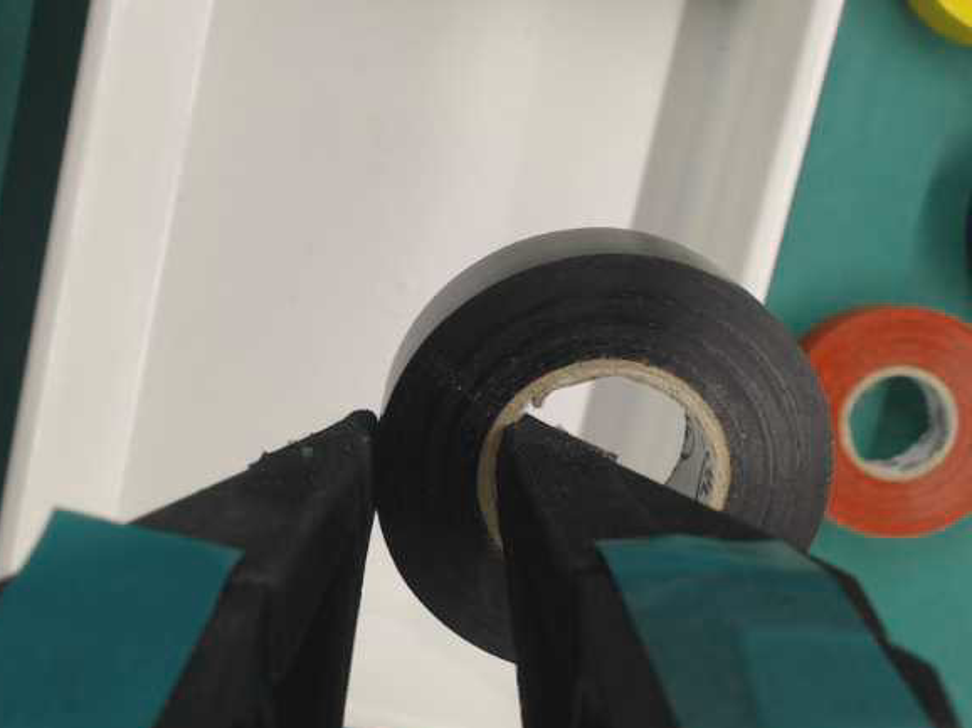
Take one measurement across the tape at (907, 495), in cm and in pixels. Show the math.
Real span ~ 7.4 cm
Edges: (887, 306), (887, 535)
Apparent span = 535 - 306 = 229 px
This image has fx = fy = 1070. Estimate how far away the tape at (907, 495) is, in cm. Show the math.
Distance = focal length * real span / apparent span = 1070 * 7.4 / 229 = 34.6 cm
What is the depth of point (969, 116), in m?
0.350
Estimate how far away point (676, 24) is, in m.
0.356
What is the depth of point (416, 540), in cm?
15.3
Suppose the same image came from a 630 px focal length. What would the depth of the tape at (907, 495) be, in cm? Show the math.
Distance = focal length * real span / apparent span = 630 * 7.4 / 229 = 20.4 cm
